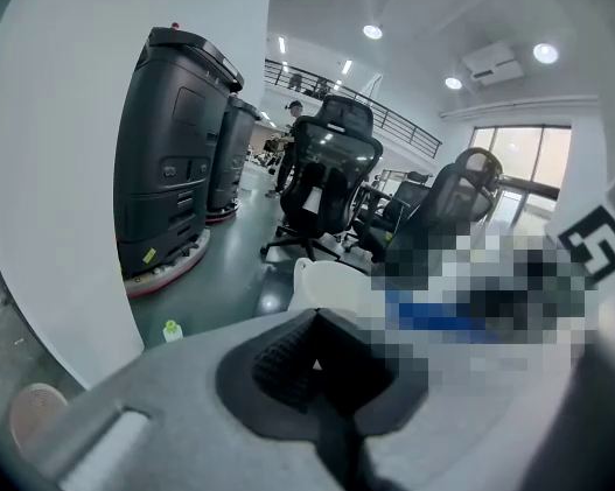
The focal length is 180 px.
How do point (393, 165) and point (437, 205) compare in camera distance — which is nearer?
point (437, 205)

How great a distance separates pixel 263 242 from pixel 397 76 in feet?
20.897

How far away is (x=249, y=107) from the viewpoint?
1.097 m

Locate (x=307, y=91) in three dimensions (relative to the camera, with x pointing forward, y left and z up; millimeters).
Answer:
(4236, 59, 4725)

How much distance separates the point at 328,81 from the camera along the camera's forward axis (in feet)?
13.405

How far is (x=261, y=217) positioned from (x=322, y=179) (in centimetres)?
113.1

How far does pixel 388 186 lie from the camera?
507.2cm

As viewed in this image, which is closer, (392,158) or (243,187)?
(243,187)

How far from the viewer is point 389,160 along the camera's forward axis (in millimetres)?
4950

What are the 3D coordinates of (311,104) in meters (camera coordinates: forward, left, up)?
(4.254, -0.058, 4.177)

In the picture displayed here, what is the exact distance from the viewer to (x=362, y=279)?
0.162 metres

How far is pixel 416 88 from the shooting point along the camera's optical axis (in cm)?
365.8

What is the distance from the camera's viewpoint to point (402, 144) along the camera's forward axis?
456.6 cm

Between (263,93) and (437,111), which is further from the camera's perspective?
(437,111)

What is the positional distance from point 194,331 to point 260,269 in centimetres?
58.3

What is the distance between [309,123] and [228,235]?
3.446ft

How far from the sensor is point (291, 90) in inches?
160.21
